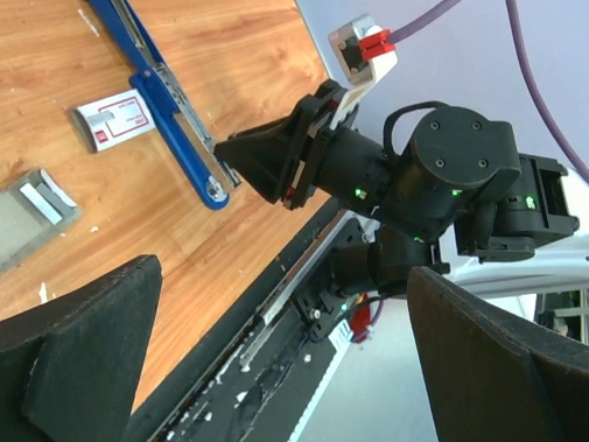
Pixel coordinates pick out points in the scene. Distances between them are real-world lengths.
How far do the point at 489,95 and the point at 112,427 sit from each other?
0.748 metres

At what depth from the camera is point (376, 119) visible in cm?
82.6

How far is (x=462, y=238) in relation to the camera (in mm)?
367

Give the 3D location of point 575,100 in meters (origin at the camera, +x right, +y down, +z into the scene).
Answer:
(0.412, -0.176, 0.669)

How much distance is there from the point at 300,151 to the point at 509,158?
0.150 m

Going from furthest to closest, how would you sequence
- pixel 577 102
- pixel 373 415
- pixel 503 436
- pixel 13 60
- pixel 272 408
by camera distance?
pixel 577 102 → pixel 373 415 → pixel 272 408 → pixel 13 60 → pixel 503 436

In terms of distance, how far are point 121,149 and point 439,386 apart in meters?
0.354

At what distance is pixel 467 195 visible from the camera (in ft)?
1.043

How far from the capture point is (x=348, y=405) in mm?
580

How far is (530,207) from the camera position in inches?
13.74

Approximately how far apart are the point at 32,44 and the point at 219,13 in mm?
252

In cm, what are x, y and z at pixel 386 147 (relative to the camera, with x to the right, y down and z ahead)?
(7.3, -5.9, 36.6)

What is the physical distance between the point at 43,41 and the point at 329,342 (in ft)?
1.454

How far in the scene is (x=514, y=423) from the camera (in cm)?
8.0

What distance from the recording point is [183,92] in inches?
16.95

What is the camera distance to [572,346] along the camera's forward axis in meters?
0.085

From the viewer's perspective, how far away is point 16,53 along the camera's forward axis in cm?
34.1

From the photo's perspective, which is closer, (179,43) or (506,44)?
(179,43)

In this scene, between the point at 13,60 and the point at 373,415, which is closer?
the point at 13,60

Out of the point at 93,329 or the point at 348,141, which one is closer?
the point at 93,329

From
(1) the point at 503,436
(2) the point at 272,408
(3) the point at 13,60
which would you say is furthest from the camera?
(2) the point at 272,408

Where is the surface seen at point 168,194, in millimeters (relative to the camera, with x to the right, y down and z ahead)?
(-120, -25, 429)

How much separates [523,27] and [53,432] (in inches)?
29.62
